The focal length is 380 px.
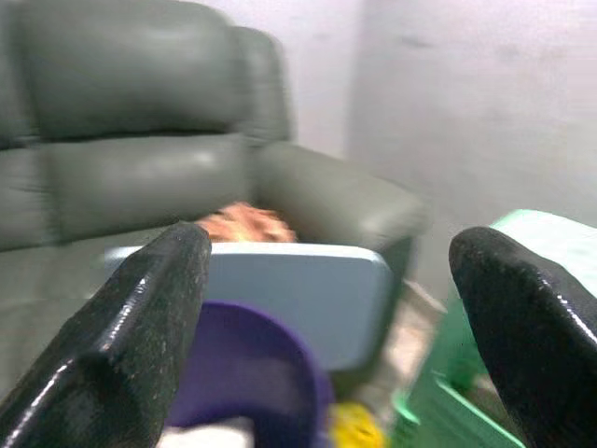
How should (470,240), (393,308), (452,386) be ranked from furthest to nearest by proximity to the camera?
(393,308), (452,386), (470,240)

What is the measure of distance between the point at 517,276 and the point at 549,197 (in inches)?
37.68

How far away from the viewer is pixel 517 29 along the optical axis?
868 mm

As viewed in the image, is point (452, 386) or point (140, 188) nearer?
point (452, 386)

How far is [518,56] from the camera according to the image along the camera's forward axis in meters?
0.874

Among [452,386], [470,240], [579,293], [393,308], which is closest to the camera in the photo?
[579,293]

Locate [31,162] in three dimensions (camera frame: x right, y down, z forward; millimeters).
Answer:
(-641, -134, 919)

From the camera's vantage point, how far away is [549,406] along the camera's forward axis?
6.5 cm

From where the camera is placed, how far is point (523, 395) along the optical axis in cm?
7.1

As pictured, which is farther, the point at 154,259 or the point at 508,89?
the point at 508,89

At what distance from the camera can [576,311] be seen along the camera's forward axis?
61 millimetres

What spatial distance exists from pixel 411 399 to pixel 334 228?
1.326ft

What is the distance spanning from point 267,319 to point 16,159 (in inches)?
32.27

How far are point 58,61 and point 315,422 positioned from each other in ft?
3.133

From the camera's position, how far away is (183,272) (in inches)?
3.07

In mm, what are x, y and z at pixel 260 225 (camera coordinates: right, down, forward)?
(-84, 17, 908)

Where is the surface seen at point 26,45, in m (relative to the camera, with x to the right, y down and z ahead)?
(-0.621, -0.399, 0.879)

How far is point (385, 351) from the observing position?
0.933 meters

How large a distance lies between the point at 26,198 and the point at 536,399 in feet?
3.546

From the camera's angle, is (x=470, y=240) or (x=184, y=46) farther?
(x=184, y=46)

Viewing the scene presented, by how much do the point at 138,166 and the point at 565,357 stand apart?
101.6cm

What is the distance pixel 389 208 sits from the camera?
0.849 m

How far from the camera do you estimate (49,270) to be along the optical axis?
0.821 metres
